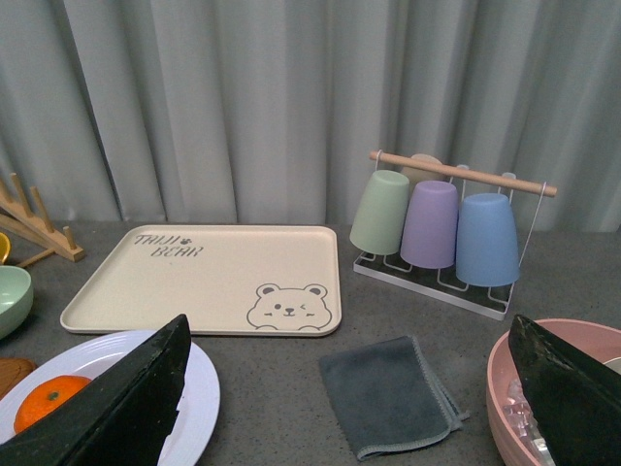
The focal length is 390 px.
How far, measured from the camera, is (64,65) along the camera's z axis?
2.038 ft

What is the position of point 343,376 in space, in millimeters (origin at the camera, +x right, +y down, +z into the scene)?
(37, 157, 438)

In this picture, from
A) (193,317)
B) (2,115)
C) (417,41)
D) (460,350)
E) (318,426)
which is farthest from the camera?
(2,115)

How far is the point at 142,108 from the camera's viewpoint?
2.220ft

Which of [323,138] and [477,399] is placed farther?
[323,138]

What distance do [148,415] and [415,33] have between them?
0.682 metres

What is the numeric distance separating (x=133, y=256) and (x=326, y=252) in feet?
1.095

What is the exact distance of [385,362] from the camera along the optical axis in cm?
45.2

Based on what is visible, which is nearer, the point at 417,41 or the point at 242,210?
the point at 417,41

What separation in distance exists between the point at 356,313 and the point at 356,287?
0.191ft

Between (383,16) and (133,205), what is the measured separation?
55.9cm

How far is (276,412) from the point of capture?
40.8 centimetres

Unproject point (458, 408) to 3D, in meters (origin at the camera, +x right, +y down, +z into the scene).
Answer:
(0.156, 0.180, 0.406)

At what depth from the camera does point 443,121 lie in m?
0.661

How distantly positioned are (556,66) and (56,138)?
86.1 cm

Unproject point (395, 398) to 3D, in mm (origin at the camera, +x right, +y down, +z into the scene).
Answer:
(90, 172, 413)

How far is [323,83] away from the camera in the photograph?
2.079 feet

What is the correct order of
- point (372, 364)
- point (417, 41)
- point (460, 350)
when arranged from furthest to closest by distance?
1. point (417, 41)
2. point (460, 350)
3. point (372, 364)

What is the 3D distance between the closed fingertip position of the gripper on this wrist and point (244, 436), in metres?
0.343

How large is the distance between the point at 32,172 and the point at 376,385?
2.362 ft

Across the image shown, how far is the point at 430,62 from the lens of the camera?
0.626 metres

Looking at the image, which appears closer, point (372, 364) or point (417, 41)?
point (372, 364)

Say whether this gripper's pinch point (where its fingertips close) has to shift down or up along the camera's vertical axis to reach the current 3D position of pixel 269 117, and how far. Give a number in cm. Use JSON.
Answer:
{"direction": "up", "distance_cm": 22.4}

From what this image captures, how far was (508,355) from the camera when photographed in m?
0.096

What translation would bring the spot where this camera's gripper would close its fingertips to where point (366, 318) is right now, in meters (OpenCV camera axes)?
(0.068, 0.089, 0.433)

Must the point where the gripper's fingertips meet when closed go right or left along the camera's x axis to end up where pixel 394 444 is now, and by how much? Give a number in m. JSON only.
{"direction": "right", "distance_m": 0.072}

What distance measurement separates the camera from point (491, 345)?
0.490 m
